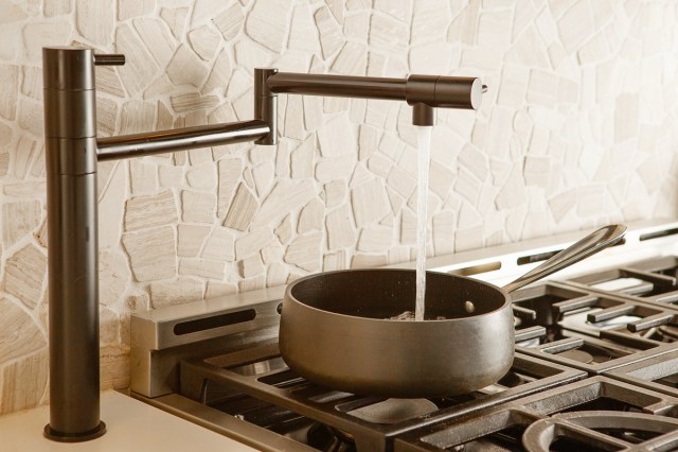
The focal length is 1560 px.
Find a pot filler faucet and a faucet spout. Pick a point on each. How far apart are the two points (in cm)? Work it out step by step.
Pot filler faucet: pixel (84, 196), depth ~ 146.7 cm
Faucet spout: pixel (367, 89), depth ~ 156.6 cm
Difference across the image ~ 28.9 cm
Depth difference = 156.6 - 146.7 = 9.9 cm
Total distance = sqrt(difference across the image**2 + depth difference**2) = sqrt(28.9**2 + 9.9**2) = 30.5 cm
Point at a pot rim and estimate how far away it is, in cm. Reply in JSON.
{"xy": [385, 319], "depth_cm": 152.2}
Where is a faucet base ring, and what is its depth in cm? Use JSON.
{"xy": [74, 435], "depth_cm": 150.4}
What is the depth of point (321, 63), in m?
1.837
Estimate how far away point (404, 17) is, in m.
1.921
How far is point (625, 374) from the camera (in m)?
1.652
